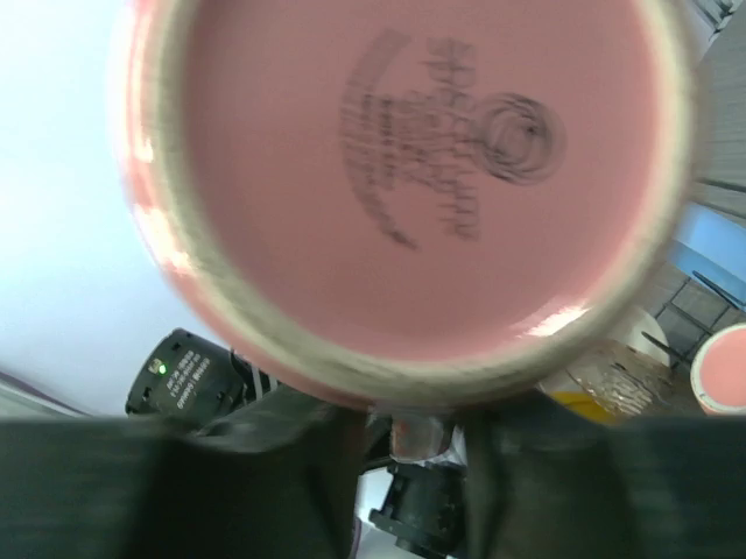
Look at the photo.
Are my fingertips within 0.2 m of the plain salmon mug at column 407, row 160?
Yes
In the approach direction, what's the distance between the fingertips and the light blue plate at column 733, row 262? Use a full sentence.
The fingertips would draw level with the light blue plate at column 733, row 262 after a forward move of 3.8 in.
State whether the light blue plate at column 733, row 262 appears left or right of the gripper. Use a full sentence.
From the hand's current position, the light blue plate at column 733, row 262 is to the right.
